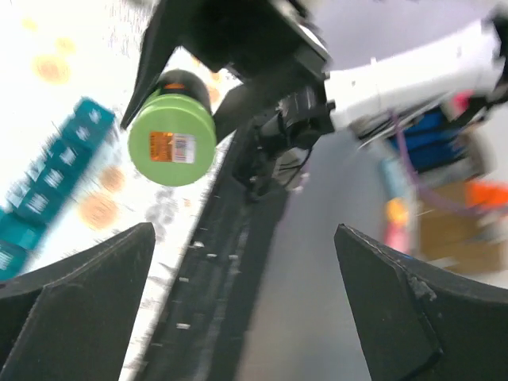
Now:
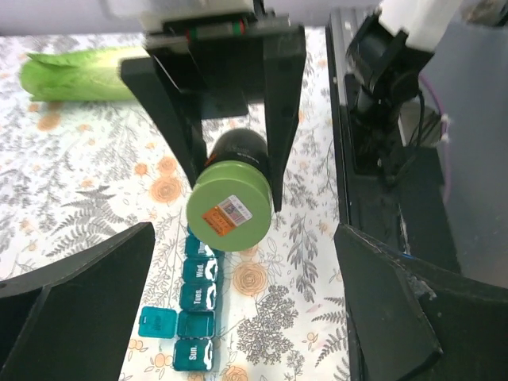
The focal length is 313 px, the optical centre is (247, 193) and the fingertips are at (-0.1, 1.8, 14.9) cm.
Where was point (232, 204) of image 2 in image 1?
[185, 142]
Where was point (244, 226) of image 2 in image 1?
[178, 166]
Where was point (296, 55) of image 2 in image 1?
[315, 76]
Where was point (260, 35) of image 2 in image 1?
[304, 39]
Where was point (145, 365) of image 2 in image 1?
out of view
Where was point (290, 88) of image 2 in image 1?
[283, 91]
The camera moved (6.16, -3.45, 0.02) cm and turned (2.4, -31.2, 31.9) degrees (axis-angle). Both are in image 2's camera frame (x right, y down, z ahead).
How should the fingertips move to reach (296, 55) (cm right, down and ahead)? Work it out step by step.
In image 1: (315, 76)
Lens distortion: small
Corrected for the turn = (315, 76) rotated by (-2.4, 31.2, -31.9) degrees = (427, -11)
Parallax in x = 427 − 296 = 131 px
Pixels from centre = 427 − 247 = 180 px
Depth = (focal length × move right − pixels from centre × move ahead) ÷ parallax = (313 × 6.16 − 180 × 0.02) ÷ 131 = (1928.08 − 3.6) ÷ 131 = 1924.48 ÷ 131 = 14.7 cm
Right of the camera = (x − centre x) × depth ÷ focal length = (296 − 247) × 14.7 ÷ 313 = 2.3 cm
Down from the camera = (y − centre y) × depth ÷ focal length = (55 − 193) × 14.7 ÷ 313 = -6.5 cm
From the fingertips = (right, down, depth) − fingertips = (2.3, -6.5, 14.7) − (-0.1, 1.8, 14.9) = (2.4, -8.3, -0.2) cm
Would closing now pinch that exact spot? no
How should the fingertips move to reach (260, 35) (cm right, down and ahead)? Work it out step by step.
In image 1: (304, 39)
Lens distortion: small
Corrected for the turn = (304, 39) rotated by (-2.4, 31.2, -31.9) degrees = (389, -32)
Parallax in x = 389 − 260 = 129 px
Pixels from centre = 389 − 247 = 142 px
Depth = (focal length × move right − pixels from centre × move ahead) ÷ parallax = (313 × 6.16 − 142 × 0.02) ÷ 129 = (1928.08 − 2.84) ÷ 129 = 1925.24 ÷ 129 = 14.9 cm
Right of the camera = (x − centre x) × depth ÷ focal length = (260 − 247) × 14.9 ÷ 313 = 0.6 cm
Down from the camera = (y − centre y) × depth ÷ focal length = (35 − 193) × 14.9 ÷ 313 = -7.5 cm
From the fingertips = (right, down, depth) − fingertips = (0.6, -7.5, 14.9) − (-0.1, 1.8, 14.9) = (0.7, -9.3, 0.0) cm
Would closing now pinch that exact spot? no
